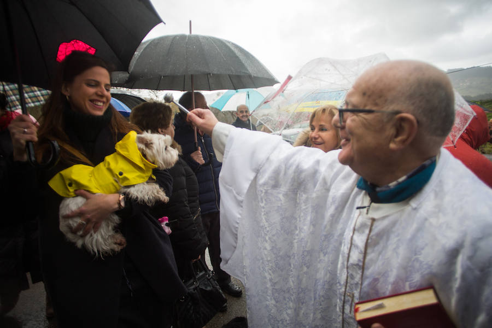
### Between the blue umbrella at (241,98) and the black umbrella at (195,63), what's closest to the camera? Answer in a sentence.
The black umbrella is closer.

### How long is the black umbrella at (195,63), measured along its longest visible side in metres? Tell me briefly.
Approximately 0.81 m.

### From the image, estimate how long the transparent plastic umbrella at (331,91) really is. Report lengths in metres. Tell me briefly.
0.84 m, roughly.

